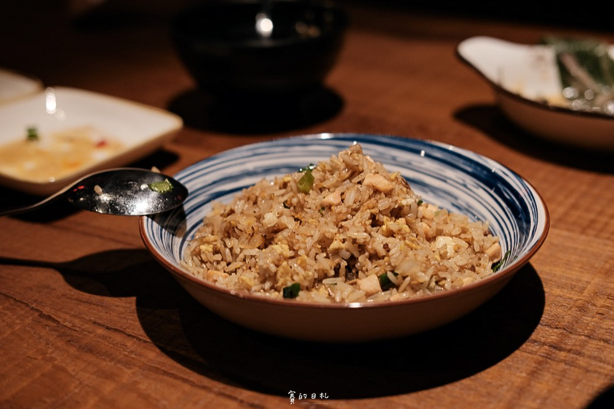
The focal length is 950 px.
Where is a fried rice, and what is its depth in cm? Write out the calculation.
Location: (340, 237)
Edges: (195, 234), (497, 242)
Span in pixels = sqrt((497 - 195)**2 + (242 - 234)**2) = 302 px
Real span ~ 15.3 cm
Distance = focal length * real span / span in pixels = 950 * 15.3 / 302 = 48.1 cm
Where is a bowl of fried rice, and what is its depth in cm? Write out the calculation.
Location: (348, 235)
Edges: (142, 238), (547, 229)
Span in pixels = sqrt((547 - 142)**2 + (238 - 229)**2) = 405 px
Real span ~ 20.7 cm
Distance = focal length * real span / span in pixels = 950 * 20.7 / 405 = 48.6 cm
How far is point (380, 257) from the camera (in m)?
0.467
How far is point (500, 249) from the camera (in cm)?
49.1
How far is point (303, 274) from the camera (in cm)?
45.5
